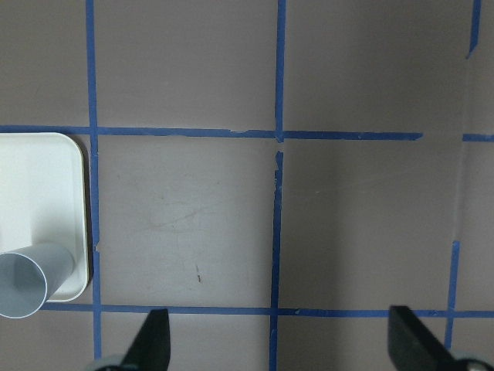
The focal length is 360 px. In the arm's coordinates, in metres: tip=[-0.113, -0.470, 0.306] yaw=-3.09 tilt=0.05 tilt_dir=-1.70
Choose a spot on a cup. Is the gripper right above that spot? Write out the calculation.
Cup: pixel (29, 286)
Spot straight below the gripper: (258, 215)
Error right in the picture ≈ -0.295 m
Error up in the picture ≈ -0.082 m
Picture right, in the arm's axes = (cos(yaw), sin(yaw)) = (cos(-3.09), sin(-3.09)) = (-0.999, -0.052)
Picture up, in the arm's axes = (-sin(yaw), cos(yaw)) = (0.052, -0.999)
Move = error right × picture right + error up × picture up = -0.295 × (-0.999, -0.052) + (-0.082) × (0.052, -0.999) = (0.290, 0.097) m
Target = tip + move = (-0.113, -0.470) + (0.290, 0.097) = (0.177, -0.373) m
Distance to move = √(0.290² + 0.097²) = 0.306 m
Lined up (within 0.02 m)? 0.306 ≥ 0.02, so no
